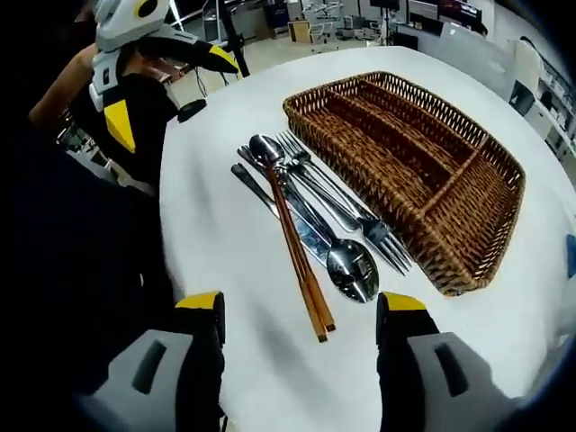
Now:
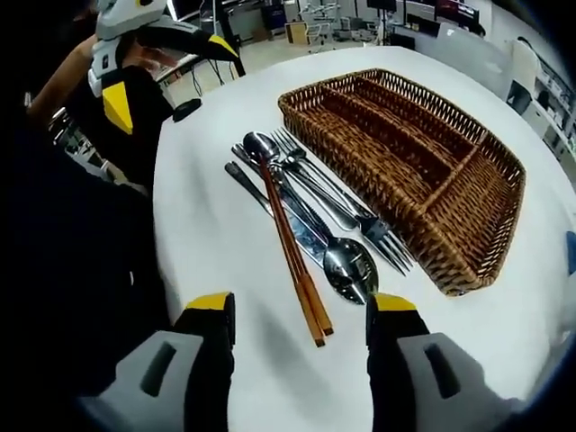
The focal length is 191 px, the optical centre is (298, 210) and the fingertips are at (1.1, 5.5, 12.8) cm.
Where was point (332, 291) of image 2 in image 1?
[335, 289]
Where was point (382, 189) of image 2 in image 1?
[384, 192]
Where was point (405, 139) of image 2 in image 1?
[406, 143]
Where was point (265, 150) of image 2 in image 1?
[270, 153]
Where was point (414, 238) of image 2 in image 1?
[413, 240]
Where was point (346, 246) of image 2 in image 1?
[349, 246]
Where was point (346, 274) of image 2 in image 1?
[348, 272]
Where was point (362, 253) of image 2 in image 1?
[363, 253]
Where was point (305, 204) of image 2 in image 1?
[309, 206]
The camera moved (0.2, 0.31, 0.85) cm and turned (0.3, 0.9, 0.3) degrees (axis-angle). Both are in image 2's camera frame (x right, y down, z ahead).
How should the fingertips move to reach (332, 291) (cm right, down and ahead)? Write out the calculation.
In image 1: (335, 289)
Lens distortion: small
Corrected for the turn = (335, 289) rotated by (-0.3, -0.9, -0.3) degrees = (332, 290)
Shift in y = 290 - 291 = -1 px, too small to triangulate
Estimated depth ≈ 16.0 cm
Right of the camera ≈ 3.1 cm
Down from the camera ≈ 7.4 cm
Offset = (right, down, depth) - fingertips = (3.1, 7.4, 16.0) - (1.1, 5.5, 12.8) = (2.0, 1.9, 3.2) cm
Is that point where the fingertips would close? no
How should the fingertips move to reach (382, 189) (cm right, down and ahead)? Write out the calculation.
In image 1: (384, 192)
Lens distortion: small
Corrected for the turn = (384, 192) rotated by (-0.3, -0.9, -0.3) degrees = (380, 193)
Shift in y = 193 - 189 = 4 px, too small to triangulate
Estimated depth ≈ 15.8 cm
Right of the camera ≈ 7.6 cm
Down from the camera ≈ -1.9 cm
Offset = (right, down, depth) - fingertips = (7.6, -1.9, 15.8) - (1.1, 5.5, 12.8) = (6.5, -7.4, 3.0) cm
Is that point where the fingertips would close? no
